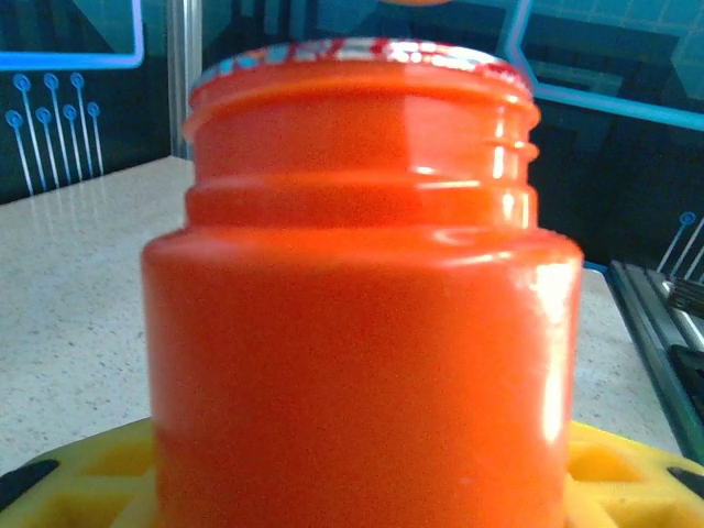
Q1. What distance is there between point (568, 382) and point (349, 101)? Measure in mm.
A1. 43mm

Q2. Tell which is farther away: point (56, 189) or point (349, 101).
A2. point (56, 189)

Q3. So how far away from us is point (568, 382) in this picture? Measure in mm.
A3. 54mm

Q4. Estimate the true distance between point (332, 345) and point (359, 34). Measure in mm.
A4. 666mm

Q5. Is it the case that point (56, 444) lies farther from the camera than point (359, 34)? Return a boolean.
A5. false

